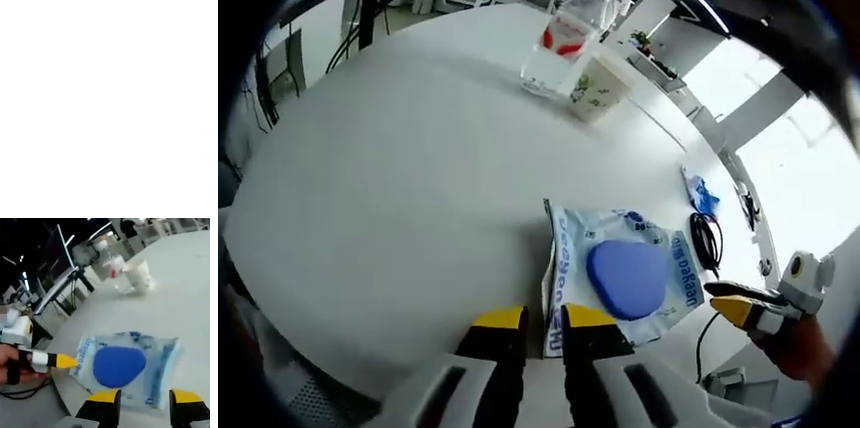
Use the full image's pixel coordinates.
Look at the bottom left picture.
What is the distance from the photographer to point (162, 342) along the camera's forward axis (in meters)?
0.18

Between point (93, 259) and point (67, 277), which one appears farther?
point (93, 259)

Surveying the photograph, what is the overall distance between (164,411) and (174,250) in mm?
610

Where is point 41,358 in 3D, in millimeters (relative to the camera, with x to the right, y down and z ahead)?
(-125, 63, 216)

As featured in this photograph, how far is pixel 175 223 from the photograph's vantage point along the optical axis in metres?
1.76

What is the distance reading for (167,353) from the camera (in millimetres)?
156

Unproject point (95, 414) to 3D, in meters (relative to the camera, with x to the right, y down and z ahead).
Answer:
(-0.011, 0.057, 0.067)

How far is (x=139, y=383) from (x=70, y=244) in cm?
507.0

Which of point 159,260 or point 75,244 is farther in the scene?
point 75,244

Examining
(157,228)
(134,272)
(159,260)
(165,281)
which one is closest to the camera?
(134,272)

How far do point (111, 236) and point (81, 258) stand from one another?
130.6 cm

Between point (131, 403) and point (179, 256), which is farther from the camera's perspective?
point (179, 256)

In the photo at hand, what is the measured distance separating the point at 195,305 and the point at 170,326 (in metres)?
0.07

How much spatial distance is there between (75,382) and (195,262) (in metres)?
0.46

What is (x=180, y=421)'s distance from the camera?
4.8 cm

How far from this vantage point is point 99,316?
1.263 ft

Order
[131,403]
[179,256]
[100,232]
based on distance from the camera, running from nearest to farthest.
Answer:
1. [131,403]
2. [179,256]
3. [100,232]

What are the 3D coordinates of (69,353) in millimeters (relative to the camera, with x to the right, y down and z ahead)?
(-104, 83, 349)

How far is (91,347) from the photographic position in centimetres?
27.2

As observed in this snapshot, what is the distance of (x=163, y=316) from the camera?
0.22 m

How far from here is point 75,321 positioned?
0.48 metres

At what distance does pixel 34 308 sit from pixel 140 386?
28.68 inches

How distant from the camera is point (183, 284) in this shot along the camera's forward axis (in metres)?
0.25
